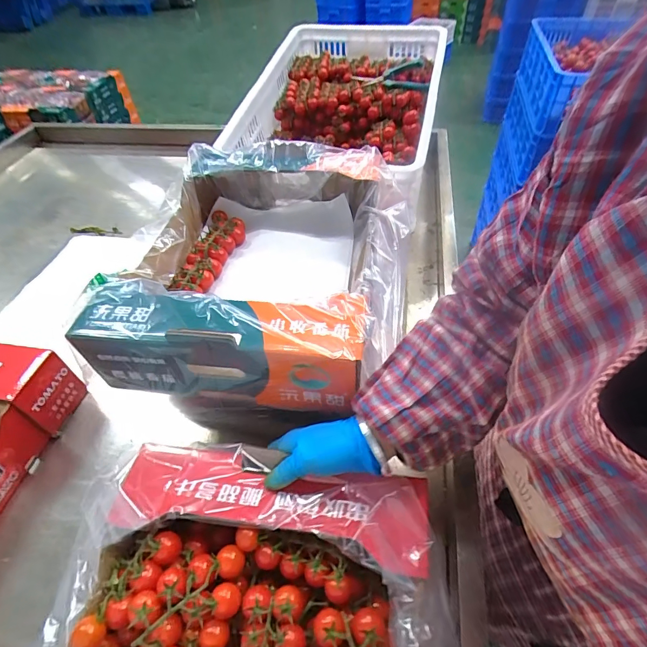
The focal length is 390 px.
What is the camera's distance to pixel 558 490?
7.90 inches

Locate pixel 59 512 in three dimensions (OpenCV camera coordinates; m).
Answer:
(-0.318, 0.227, 0.464)

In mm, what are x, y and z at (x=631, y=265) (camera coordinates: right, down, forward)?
(138, -26, 173)

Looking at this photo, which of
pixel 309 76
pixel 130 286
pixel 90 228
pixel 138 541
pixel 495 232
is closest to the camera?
pixel 495 232

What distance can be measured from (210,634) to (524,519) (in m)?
0.269

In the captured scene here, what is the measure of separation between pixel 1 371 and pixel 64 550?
236 millimetres

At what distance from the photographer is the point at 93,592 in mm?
341

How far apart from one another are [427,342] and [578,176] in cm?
17.9

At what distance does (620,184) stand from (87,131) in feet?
4.330

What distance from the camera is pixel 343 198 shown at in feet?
1.981

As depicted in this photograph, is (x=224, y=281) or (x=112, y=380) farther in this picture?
(x=224, y=281)

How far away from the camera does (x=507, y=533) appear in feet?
1.544

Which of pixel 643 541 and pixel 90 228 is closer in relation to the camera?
pixel 643 541

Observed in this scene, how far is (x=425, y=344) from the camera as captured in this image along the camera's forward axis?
35.7 cm

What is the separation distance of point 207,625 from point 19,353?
419 mm

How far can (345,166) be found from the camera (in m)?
0.562

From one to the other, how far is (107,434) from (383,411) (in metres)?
0.411

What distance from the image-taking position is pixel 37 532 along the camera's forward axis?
17.92 inches

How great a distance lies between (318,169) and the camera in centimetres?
56.4

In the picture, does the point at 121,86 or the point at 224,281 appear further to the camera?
the point at 121,86

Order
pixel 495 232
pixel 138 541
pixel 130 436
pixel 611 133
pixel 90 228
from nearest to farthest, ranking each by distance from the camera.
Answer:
pixel 611 133 < pixel 495 232 < pixel 138 541 < pixel 130 436 < pixel 90 228

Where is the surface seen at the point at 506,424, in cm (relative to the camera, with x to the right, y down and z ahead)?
(12.7, 7.1, 26.8)

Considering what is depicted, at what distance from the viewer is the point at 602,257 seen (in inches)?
7.28
